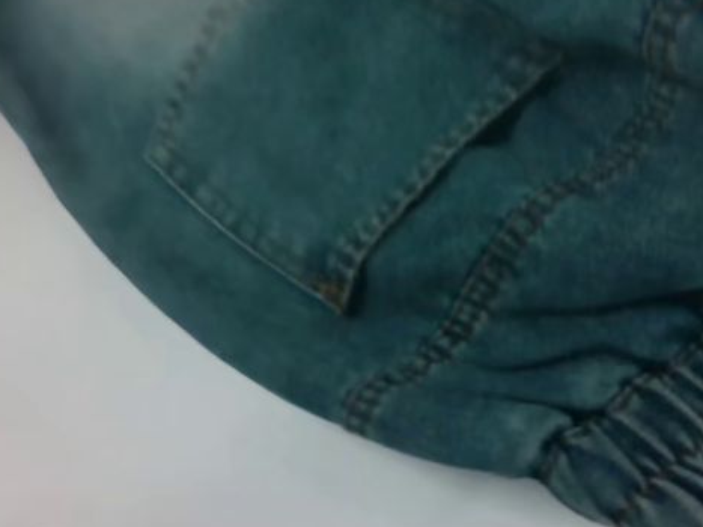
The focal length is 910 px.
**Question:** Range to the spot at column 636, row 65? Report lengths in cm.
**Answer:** approximately 25.5 cm

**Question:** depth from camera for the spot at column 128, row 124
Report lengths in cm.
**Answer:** approximately 35.4 cm

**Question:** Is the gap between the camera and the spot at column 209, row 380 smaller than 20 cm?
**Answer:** nope

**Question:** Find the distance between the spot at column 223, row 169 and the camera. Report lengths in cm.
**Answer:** approximately 32.1 cm

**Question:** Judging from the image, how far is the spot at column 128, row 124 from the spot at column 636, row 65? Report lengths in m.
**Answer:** approximately 0.193 m

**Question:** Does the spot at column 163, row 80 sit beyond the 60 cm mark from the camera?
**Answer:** nope

